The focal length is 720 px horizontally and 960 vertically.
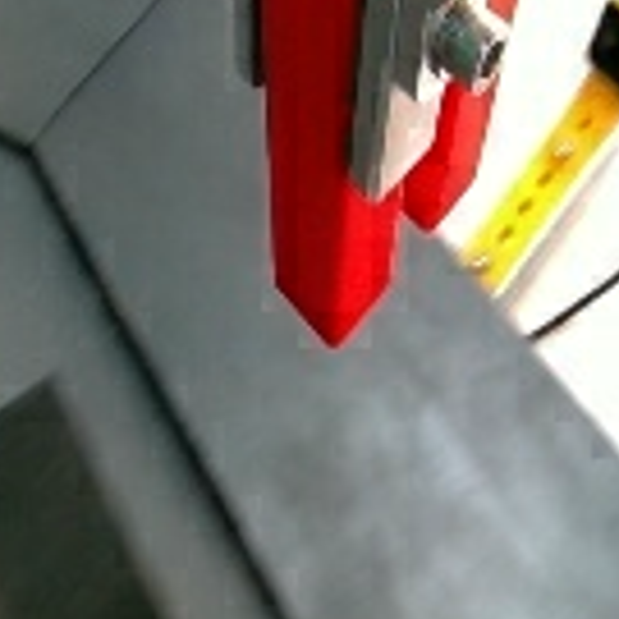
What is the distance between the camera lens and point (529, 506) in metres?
0.379

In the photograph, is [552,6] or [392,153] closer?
[392,153]

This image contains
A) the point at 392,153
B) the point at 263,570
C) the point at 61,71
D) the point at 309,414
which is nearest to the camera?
the point at 392,153

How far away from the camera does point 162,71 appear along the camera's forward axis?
49.8cm

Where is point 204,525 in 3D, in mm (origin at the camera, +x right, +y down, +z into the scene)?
(-50, 76, 343)

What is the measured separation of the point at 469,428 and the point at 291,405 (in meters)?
0.098

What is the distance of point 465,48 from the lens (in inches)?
4.09

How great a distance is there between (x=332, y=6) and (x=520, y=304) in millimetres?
442

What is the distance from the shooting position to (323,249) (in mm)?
159

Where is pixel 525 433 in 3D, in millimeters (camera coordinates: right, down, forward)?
(118, 50, 401)

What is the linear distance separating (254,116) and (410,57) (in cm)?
39.0

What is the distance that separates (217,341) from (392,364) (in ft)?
0.321

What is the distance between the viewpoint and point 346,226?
0.152m

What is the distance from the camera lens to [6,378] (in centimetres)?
29.5

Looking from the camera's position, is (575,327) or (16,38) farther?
(575,327)

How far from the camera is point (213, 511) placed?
35.9 centimetres

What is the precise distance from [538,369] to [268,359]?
159mm

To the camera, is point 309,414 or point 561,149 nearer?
point 309,414

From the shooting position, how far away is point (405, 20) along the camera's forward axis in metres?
0.107

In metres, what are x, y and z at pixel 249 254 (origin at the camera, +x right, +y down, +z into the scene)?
(-0.036, -0.025, 0.431)

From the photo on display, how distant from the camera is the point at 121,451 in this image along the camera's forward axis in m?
0.329

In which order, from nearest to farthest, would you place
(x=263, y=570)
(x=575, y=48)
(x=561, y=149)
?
(x=263, y=570), (x=561, y=149), (x=575, y=48)

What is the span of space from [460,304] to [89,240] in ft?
0.733
